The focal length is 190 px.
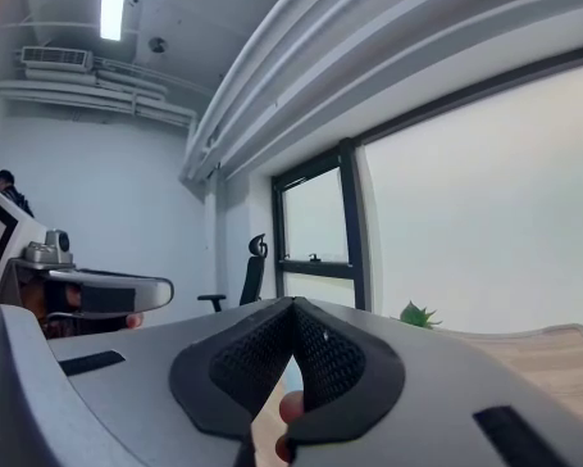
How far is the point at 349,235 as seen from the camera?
1.224m

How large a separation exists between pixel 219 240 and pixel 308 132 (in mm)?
1601

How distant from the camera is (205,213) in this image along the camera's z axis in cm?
222.7

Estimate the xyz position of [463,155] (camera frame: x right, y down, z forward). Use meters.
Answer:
(0.863, -0.357, 0.724)

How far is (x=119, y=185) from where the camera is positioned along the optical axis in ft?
5.881

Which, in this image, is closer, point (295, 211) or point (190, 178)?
point (295, 211)

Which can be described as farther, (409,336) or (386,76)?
(386,76)

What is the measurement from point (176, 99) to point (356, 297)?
2917 mm

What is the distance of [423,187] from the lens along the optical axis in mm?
912

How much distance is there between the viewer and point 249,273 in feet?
5.108

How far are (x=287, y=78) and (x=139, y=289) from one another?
3.726ft

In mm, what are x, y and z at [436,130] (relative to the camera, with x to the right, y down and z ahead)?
(794, -535, 808)

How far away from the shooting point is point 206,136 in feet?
4.577

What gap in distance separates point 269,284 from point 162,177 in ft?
6.060

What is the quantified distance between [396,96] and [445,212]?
2.094 feet

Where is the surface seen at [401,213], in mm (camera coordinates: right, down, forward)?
(638, -102, 1028)

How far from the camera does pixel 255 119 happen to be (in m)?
1.197

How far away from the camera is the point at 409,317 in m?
0.481

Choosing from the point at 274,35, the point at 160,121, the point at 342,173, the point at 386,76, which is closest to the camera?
the point at 274,35

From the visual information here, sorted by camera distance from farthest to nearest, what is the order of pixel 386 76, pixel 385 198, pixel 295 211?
pixel 295 211
pixel 385 198
pixel 386 76

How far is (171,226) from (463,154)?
2.746 metres

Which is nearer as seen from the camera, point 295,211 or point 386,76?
point 386,76

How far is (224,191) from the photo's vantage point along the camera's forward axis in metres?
2.268
